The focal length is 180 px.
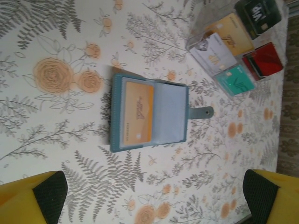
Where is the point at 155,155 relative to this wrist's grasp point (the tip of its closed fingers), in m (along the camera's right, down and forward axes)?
(0.005, 0.036, 0.207)

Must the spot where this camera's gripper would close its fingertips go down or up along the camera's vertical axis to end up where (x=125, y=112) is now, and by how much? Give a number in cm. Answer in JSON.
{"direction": "up", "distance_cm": 3.4}

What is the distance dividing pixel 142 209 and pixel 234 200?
313 mm

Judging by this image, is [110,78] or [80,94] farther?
[110,78]

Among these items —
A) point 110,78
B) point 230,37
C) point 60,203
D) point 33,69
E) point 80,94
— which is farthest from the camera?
point 230,37

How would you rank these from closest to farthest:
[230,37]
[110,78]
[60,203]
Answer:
1. [60,203]
2. [110,78]
3. [230,37]

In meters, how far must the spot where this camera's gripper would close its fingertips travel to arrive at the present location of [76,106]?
0.162

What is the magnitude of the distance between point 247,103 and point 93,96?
0.428 metres

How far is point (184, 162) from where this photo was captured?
13.62 inches

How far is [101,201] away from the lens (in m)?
0.245

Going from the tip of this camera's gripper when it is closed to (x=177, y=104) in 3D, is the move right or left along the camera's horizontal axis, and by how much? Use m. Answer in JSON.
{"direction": "right", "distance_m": 0.044}

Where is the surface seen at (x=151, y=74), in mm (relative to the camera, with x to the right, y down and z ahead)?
(1, -60, 288)

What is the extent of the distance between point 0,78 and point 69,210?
6.55 inches

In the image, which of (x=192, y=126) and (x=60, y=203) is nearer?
(x=60, y=203)

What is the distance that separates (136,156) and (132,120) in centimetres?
6.1

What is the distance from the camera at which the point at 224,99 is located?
1.390ft

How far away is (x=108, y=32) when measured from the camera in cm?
24.0

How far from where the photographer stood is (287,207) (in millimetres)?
64

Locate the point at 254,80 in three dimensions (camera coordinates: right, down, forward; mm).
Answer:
(232, -72, 406)

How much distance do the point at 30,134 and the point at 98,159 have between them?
0.085 metres

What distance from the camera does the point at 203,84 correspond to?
0.371 m

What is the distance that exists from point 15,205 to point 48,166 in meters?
0.161

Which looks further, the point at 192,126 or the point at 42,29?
the point at 192,126

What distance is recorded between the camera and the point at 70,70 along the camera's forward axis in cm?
21.3

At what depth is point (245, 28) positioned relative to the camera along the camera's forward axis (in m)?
0.327

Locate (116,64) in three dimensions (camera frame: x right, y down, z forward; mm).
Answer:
(-47, -65, 250)

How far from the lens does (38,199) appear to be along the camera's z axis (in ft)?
0.238
